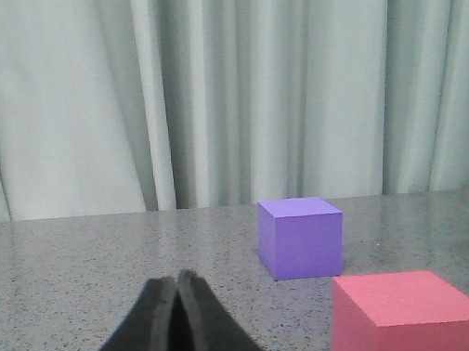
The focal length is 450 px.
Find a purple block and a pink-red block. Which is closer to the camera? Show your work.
Purple block: at (300, 229), depth ~ 40.2 cm
Pink-red block: at (401, 324), depth ~ 22.0 cm
Comparison: 22.0 < 40.2
Answer: pink-red block
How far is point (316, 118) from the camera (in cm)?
67.1
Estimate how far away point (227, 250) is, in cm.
49.7
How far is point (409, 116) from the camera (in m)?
0.660
